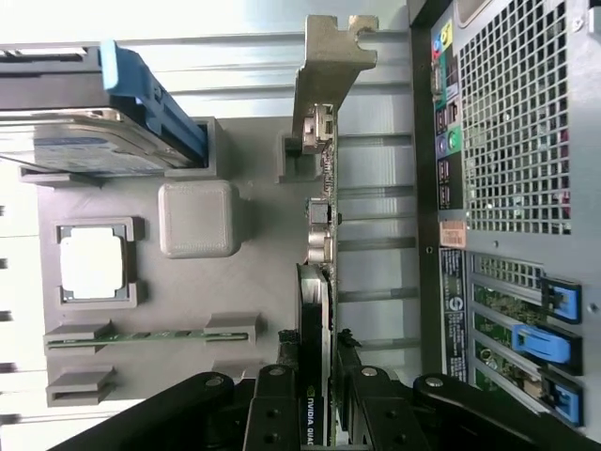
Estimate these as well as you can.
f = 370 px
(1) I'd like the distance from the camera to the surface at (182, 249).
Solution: The depth is 0.138 m.
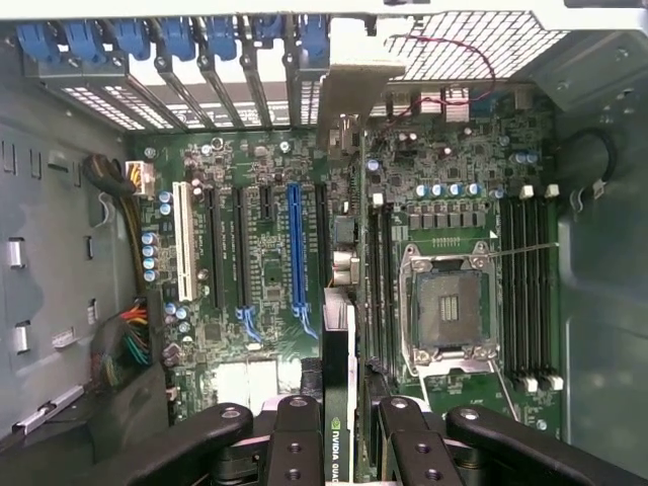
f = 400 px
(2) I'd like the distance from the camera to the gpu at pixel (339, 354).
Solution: The depth is 0.127 m.
